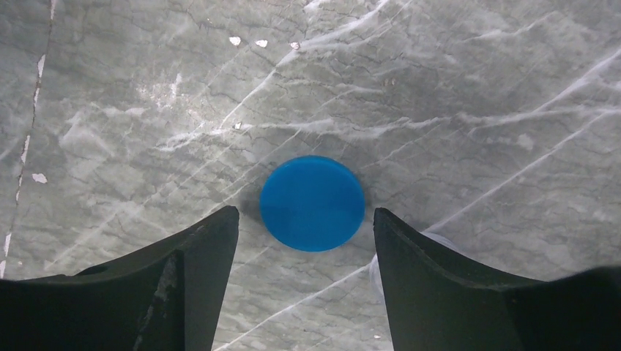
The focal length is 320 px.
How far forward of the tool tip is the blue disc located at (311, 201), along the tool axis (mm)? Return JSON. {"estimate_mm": 5}
